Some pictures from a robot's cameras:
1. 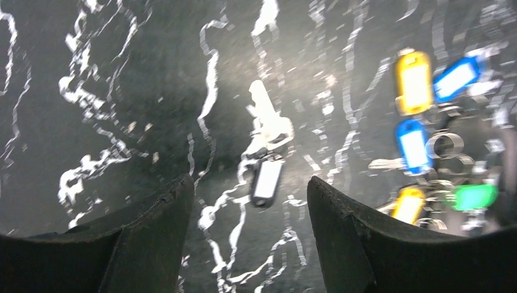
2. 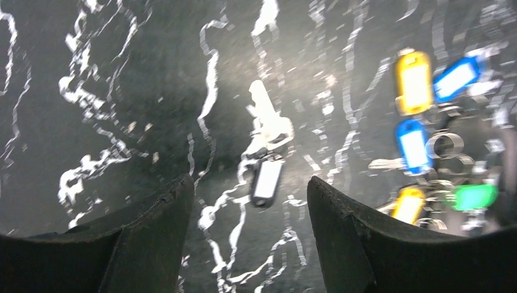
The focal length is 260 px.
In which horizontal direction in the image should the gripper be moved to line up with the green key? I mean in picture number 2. right
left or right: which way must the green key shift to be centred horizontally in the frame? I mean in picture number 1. left
